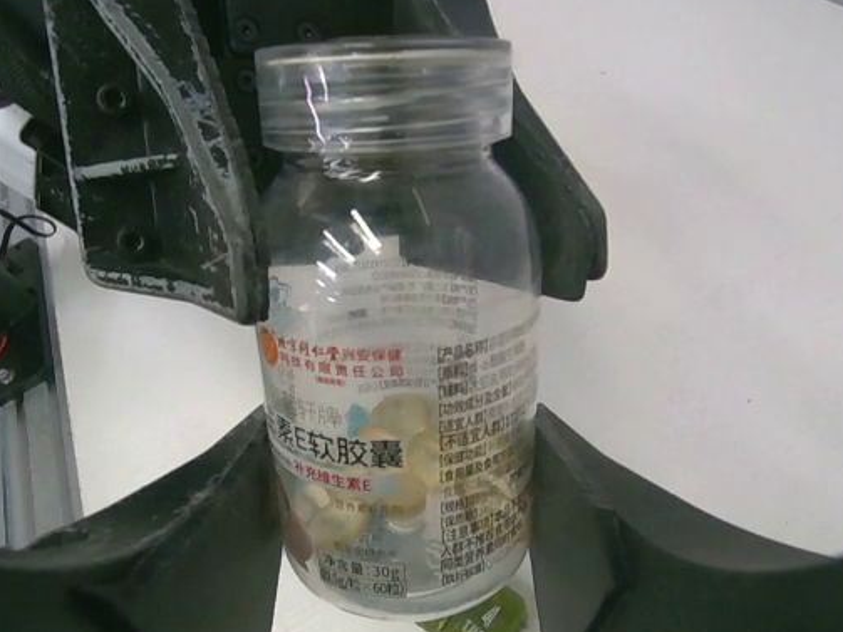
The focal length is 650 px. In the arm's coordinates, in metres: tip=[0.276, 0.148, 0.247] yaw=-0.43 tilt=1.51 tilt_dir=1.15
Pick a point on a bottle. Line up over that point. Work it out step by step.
Bottle: at (399, 357)
Going straight down, the gripper lands at: (408, 415)
Offset right in the image ≈ 0.012 m
Offset up in the image ≈ -0.017 m, ignoring height (the point only appears above the landing spot because of the viewpoint)
Image right, in the arm's axes = (cos(yaw), sin(yaw)) = (cos(-0.43), sin(-0.43)) = (0.909, -0.417)
Image up, in the arm's axes = (-sin(yaw), cos(yaw)) = (0.417, 0.909)
Move = offset right × image right + offset up × image up = 0.012 × (0.909, -0.417) + (-0.017) × (0.417, 0.909) = (0.004, -0.020) m
Goal = tip + move = (0.276, 0.148) + (0.004, -0.020) = (0.280, 0.128) m
Length of the move = √(0.004² + (-0.020)²) = 0.02040 m
Lined up already (within 0.02 m)? 0.02040 ≥ 0.02, so no
